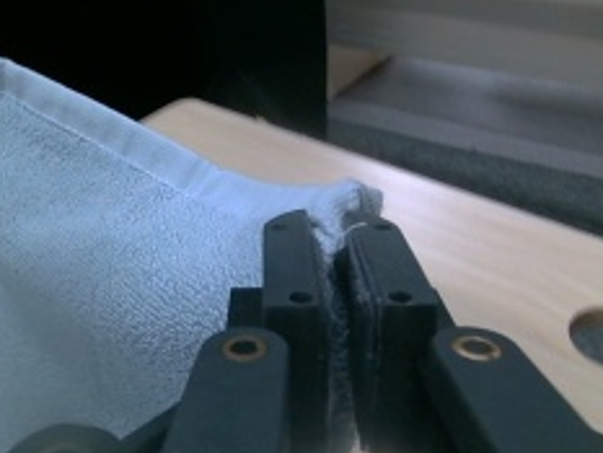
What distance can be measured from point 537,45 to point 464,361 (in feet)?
4.87

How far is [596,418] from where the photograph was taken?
1.047ft

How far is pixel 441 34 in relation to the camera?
4.924 ft

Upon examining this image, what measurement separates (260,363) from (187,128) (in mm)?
623

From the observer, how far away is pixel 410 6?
59.23 inches

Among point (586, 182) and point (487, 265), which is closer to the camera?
point (487, 265)

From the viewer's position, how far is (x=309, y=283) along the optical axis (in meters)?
0.08

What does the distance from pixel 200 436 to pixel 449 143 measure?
173.9 centimetres

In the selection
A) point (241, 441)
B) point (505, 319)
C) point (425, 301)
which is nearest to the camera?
point (241, 441)

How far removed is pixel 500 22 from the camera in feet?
4.56

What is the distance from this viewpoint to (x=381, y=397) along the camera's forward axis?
0.258ft

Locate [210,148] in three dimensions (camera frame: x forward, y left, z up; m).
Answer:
(0.615, 0.100, 0.085)

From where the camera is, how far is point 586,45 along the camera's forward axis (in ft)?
4.30

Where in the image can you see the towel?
(27, 275)

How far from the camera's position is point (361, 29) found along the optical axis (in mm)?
1641

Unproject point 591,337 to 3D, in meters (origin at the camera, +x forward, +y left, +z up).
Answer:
(0.362, -0.182, -0.070)

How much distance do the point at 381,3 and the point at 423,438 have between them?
162.0 cm

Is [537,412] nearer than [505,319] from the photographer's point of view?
Yes
